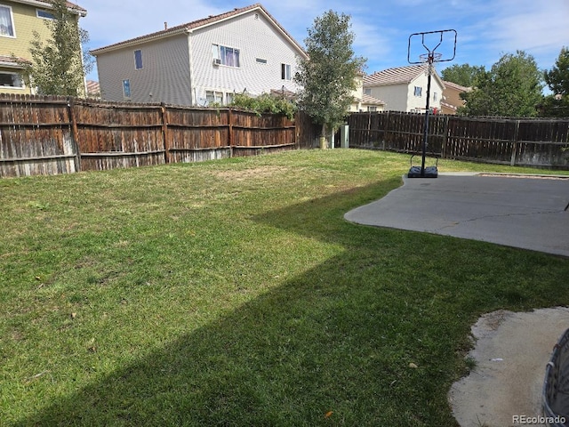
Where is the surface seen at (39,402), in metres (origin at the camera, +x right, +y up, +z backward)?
(-1.37, -1.06, -2.10)

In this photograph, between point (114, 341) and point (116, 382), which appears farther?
point (114, 341)

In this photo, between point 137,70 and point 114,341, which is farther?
point 137,70

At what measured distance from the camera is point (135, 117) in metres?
10.8

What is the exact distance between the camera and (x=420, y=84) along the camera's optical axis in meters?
38.8

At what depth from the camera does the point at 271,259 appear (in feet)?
13.5

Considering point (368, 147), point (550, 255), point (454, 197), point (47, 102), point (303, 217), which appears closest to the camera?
point (550, 255)

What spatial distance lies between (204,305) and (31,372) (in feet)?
4.02

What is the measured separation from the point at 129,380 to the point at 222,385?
58 centimetres

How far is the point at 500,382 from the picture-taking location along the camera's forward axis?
6.94 ft

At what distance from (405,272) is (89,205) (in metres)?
5.45

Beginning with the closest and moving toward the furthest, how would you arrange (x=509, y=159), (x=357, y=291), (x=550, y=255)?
1. (x=357, y=291)
2. (x=550, y=255)
3. (x=509, y=159)

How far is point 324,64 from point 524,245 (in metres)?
15.2

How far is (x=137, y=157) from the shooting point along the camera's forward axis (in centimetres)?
1102

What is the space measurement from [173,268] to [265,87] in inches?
939

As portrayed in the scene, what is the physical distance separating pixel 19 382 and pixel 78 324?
64 cm

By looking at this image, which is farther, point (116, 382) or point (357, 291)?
point (357, 291)

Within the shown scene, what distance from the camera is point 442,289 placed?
3266mm

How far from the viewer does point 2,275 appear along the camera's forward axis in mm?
3703

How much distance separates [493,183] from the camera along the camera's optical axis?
8.61 m

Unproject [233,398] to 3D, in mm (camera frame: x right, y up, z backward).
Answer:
(-286, -1034, -2102)

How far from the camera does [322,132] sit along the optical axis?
60.5 ft

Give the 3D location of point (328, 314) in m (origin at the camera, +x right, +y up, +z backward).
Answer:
(0.34, -0.79, -2.92)
